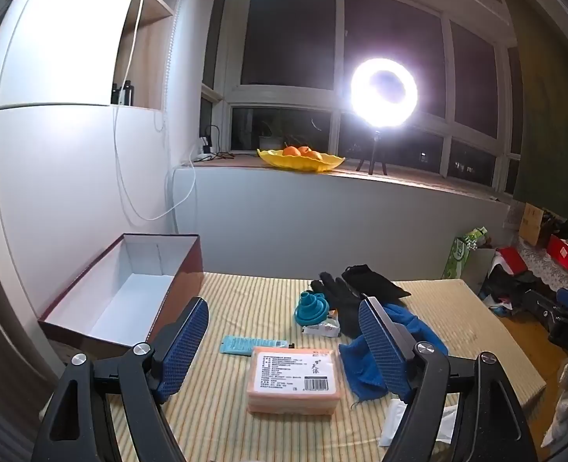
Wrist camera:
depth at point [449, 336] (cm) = 34.0
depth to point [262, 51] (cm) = 121.0
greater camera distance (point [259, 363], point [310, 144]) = point [310, 144]
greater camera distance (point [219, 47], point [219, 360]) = point [219, 47]
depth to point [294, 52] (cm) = 121.6
